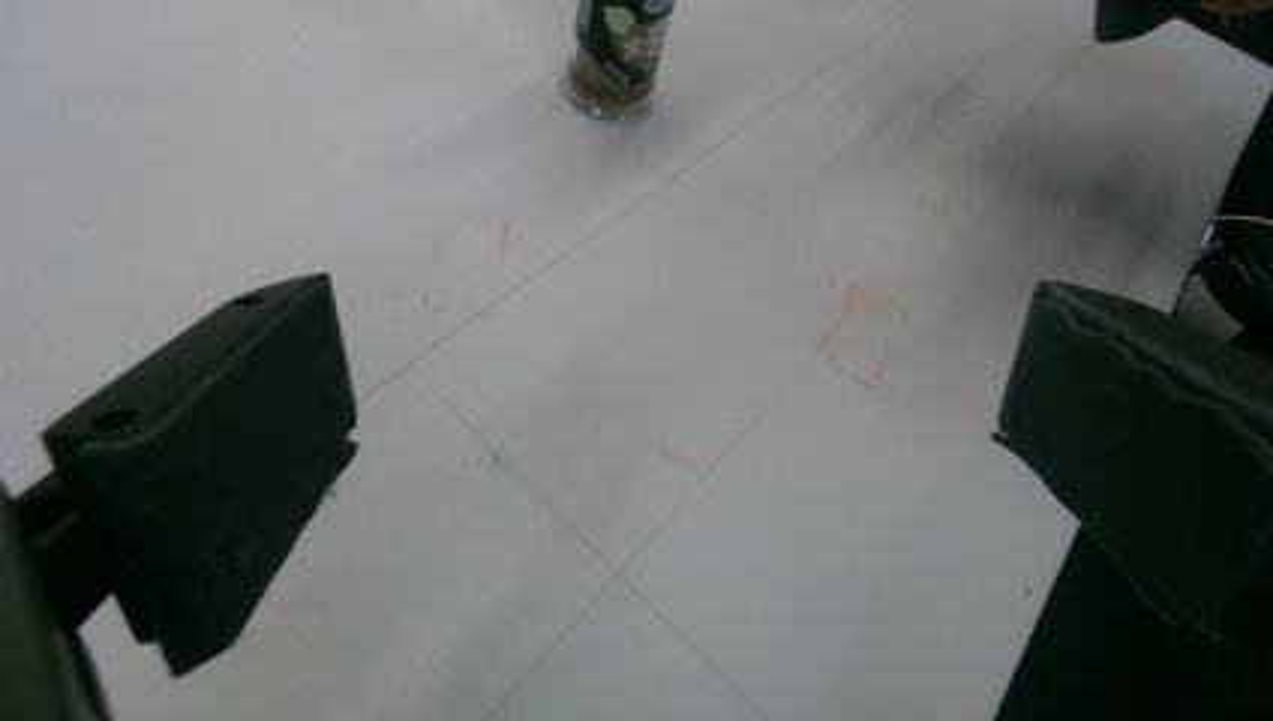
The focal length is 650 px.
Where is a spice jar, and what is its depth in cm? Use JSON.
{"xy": [625, 91], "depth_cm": 27.4}
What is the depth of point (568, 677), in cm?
17.1
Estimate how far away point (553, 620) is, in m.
0.18
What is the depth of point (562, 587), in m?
0.18
